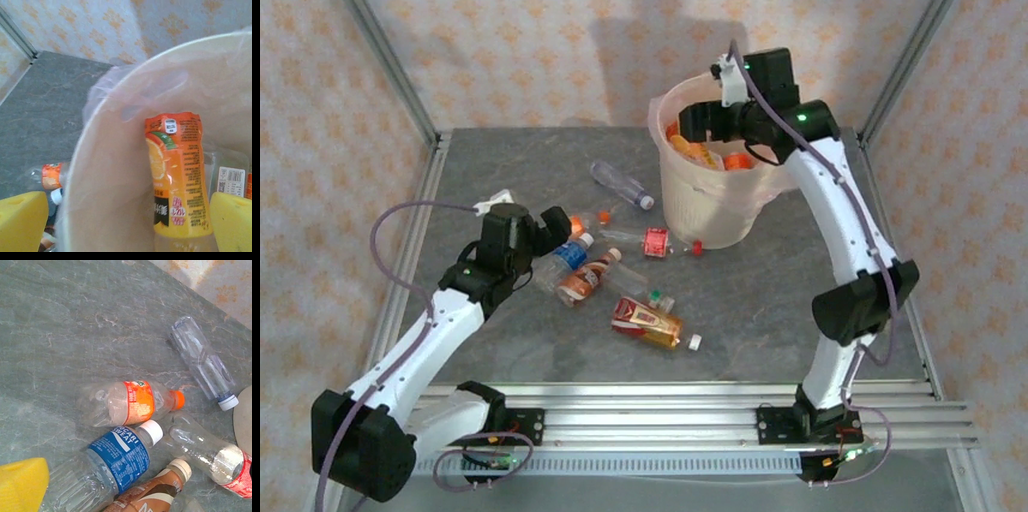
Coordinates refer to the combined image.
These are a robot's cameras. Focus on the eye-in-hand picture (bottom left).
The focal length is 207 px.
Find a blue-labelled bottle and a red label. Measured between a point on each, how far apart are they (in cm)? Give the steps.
Blue-labelled bottle: at (119, 457), depth ≈ 21.2 cm
Red label: at (242, 482), depth ≈ 28.5 cm
Difference across the image ≈ 17.2 cm
Depth difference = 28.5 - 21.2 = 7.3 cm
Distance = sqrt(difference across the image^2 + depth difference^2) = sqrt(17.2^2 + 7.3^2) = 18.7 cm
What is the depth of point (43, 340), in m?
0.286
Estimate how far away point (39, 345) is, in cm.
28.1
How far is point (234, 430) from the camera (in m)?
0.388
